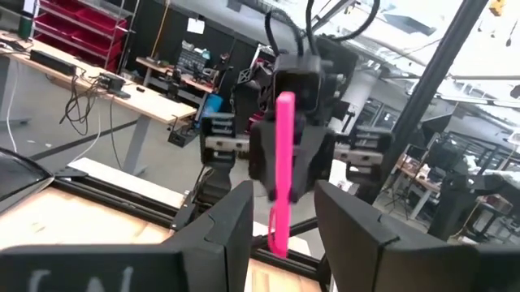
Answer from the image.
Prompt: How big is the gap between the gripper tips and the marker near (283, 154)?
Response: 5.9 centimeters.

